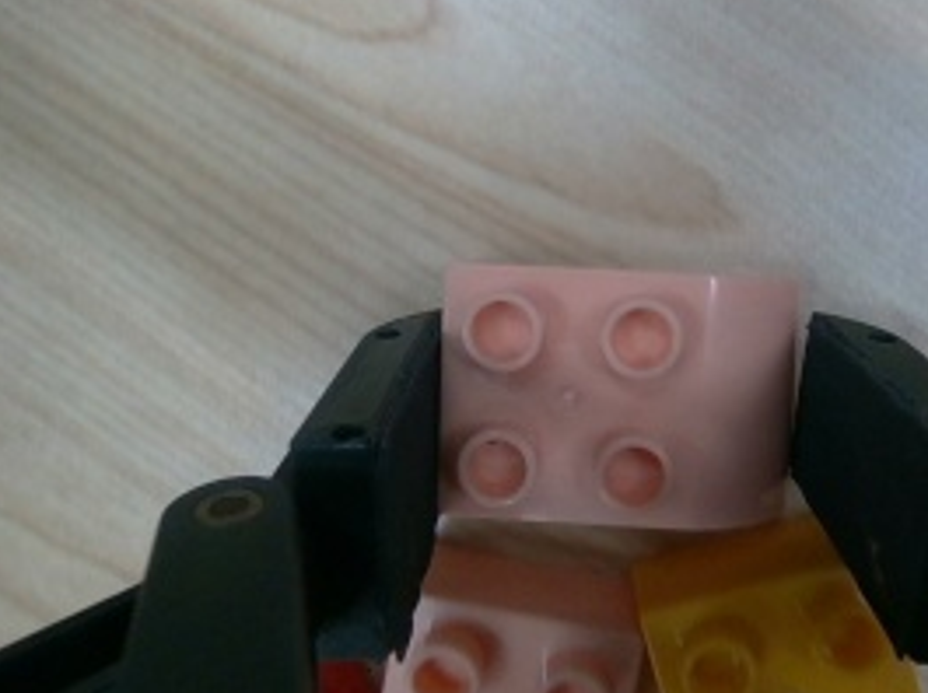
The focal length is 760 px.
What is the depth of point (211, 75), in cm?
11.1
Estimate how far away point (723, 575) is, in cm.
9.6
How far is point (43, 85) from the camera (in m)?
0.112
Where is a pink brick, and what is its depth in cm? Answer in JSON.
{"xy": [618, 369], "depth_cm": 8.5}
